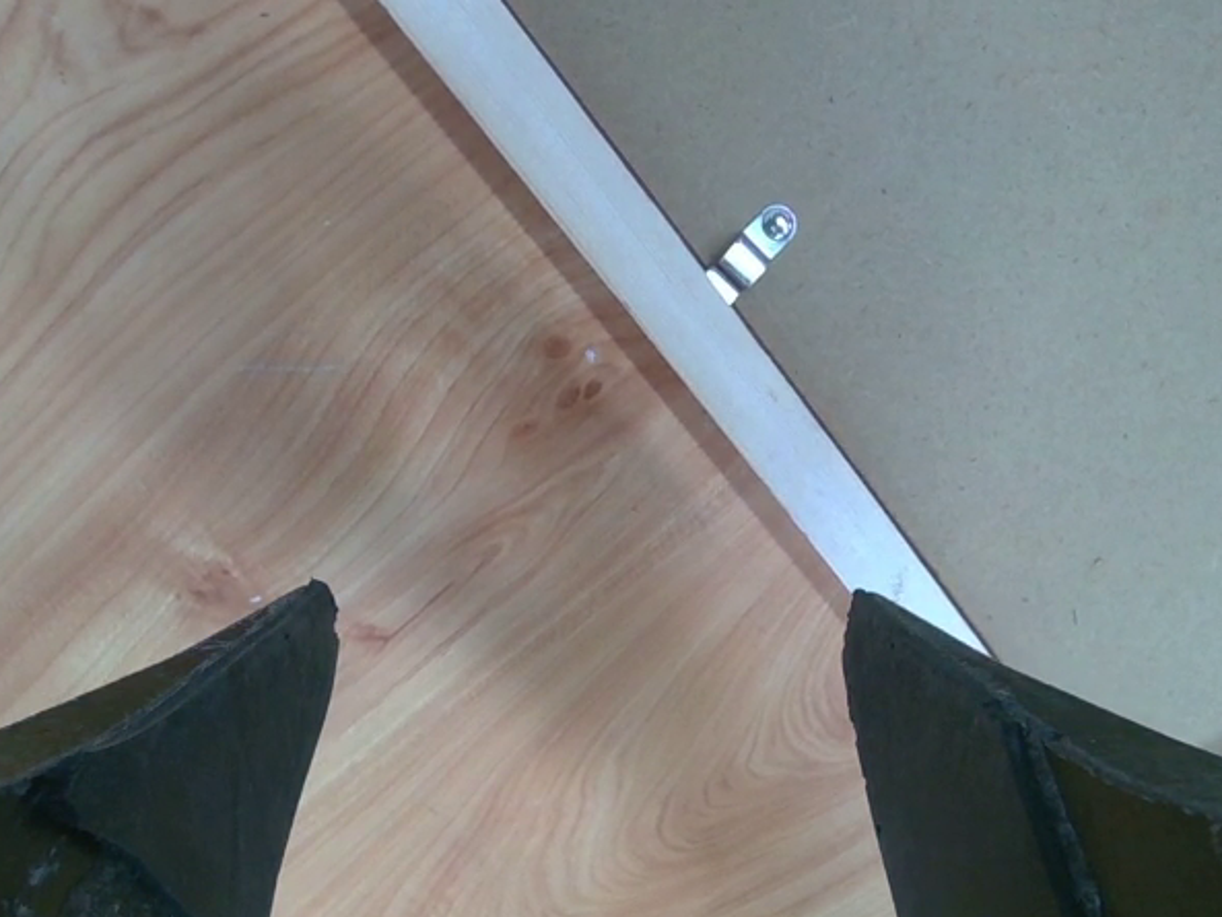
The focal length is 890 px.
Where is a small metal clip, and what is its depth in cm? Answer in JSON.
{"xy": [769, 231], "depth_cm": 17.4}
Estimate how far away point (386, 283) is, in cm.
17.5
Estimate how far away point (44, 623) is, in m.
0.198
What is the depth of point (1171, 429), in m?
0.195
